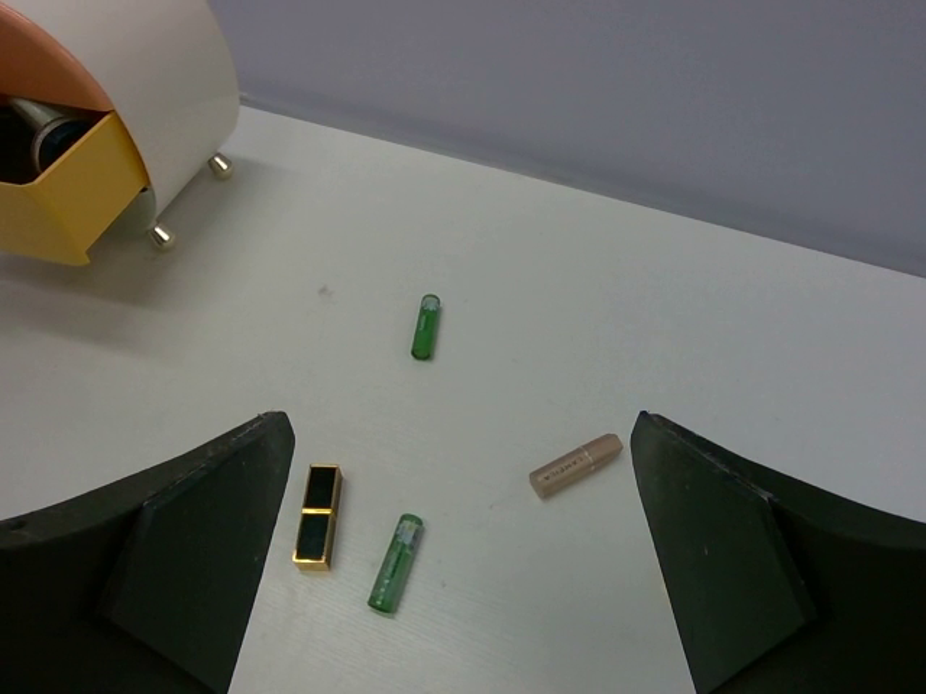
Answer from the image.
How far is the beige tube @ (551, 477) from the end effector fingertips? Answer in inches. about 12.3 inches
